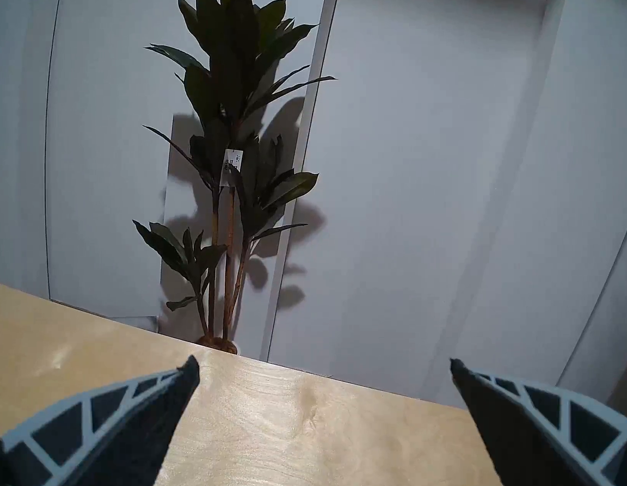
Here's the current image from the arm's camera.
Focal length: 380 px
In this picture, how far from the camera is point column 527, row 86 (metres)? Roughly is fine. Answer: 1.3 m
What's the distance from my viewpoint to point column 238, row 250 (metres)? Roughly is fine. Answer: 1.5 m
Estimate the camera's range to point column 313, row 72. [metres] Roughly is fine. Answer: 1.4 m
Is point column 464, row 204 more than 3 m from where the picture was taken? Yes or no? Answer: No
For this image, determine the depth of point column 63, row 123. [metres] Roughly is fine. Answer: 1.7 m
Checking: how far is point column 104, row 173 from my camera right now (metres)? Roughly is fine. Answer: 1.7 m
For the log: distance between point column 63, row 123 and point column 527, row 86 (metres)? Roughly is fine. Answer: 2.1 m
